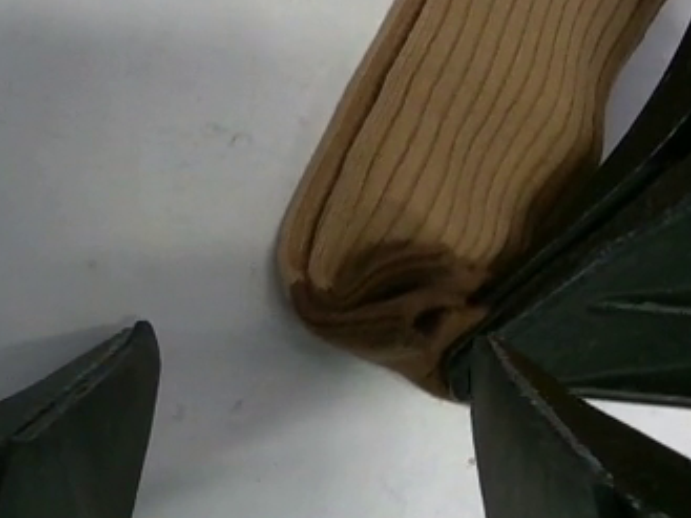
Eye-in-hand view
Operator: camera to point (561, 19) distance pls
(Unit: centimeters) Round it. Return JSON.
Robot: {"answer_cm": 20}
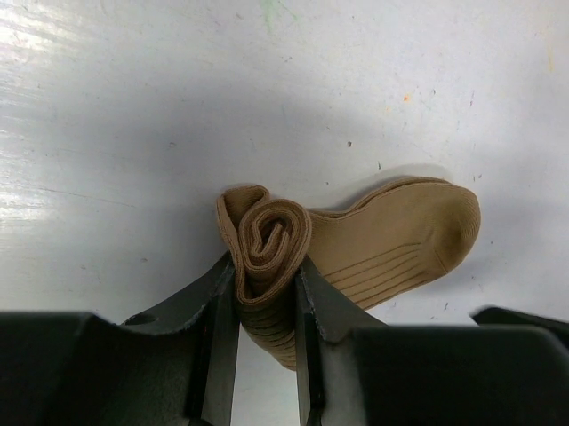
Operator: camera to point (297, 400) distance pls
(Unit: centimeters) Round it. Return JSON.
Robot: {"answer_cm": 22}
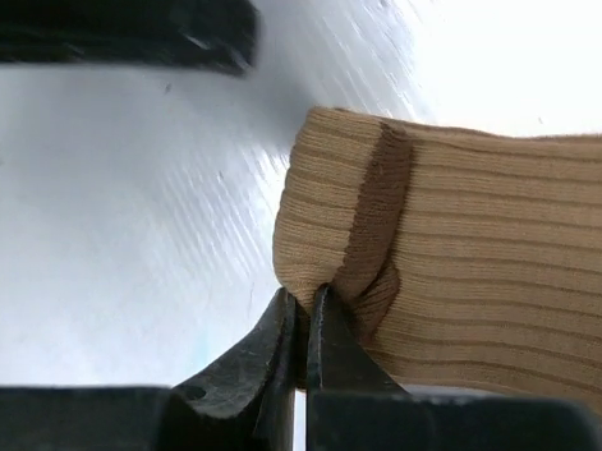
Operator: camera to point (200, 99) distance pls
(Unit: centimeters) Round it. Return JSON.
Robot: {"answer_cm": 17}
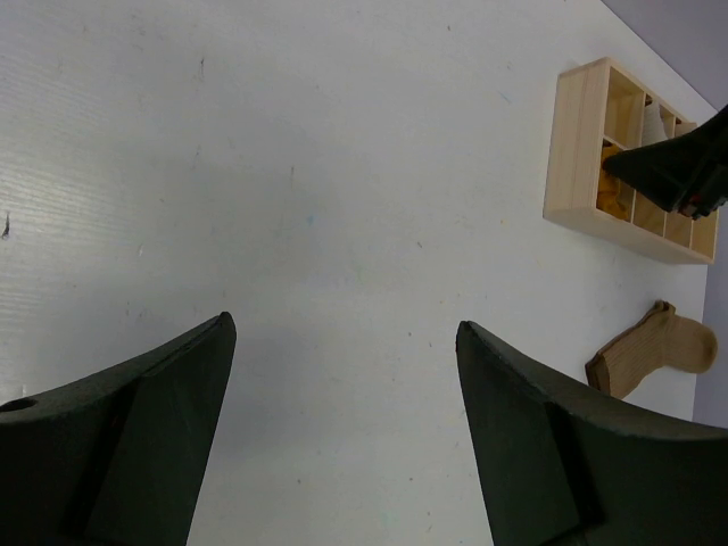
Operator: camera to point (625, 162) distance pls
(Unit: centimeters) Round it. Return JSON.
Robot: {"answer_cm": 41}
